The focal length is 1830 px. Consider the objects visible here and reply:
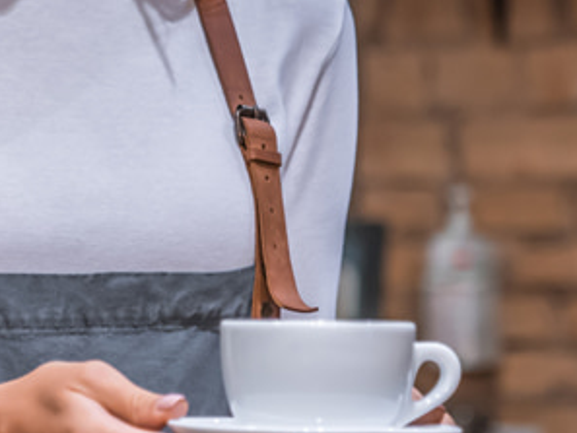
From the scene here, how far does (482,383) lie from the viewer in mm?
3552

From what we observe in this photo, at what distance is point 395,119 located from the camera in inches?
144

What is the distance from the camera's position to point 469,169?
361 centimetres

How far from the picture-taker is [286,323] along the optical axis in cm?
94

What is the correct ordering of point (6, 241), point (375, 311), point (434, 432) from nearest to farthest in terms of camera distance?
point (434, 432) → point (6, 241) → point (375, 311)

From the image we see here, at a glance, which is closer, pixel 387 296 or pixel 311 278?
pixel 311 278

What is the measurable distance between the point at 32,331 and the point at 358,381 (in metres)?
0.23

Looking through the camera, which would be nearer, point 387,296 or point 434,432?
point 434,432

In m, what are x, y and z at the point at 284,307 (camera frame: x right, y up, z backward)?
(0.00, -0.06, -1.15)

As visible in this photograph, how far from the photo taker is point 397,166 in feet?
12.0

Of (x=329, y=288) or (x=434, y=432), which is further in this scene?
(x=329, y=288)

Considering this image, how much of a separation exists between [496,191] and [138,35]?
2.44 m

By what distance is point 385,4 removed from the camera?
3.65 meters

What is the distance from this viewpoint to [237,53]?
1.21 m

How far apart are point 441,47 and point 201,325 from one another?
8.33 feet

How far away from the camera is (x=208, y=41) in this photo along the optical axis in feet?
3.96

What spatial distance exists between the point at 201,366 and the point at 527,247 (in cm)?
245

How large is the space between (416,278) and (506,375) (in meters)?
0.26

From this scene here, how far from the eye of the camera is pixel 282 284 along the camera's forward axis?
45.3 inches

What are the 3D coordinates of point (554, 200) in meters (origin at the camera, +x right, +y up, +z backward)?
(0.51, 0.03, -3.52)

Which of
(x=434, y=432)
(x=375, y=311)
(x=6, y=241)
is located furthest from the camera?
(x=375, y=311)

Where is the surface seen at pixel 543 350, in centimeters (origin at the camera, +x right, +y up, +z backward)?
(49, -26, -352)

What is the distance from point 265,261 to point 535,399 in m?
2.45
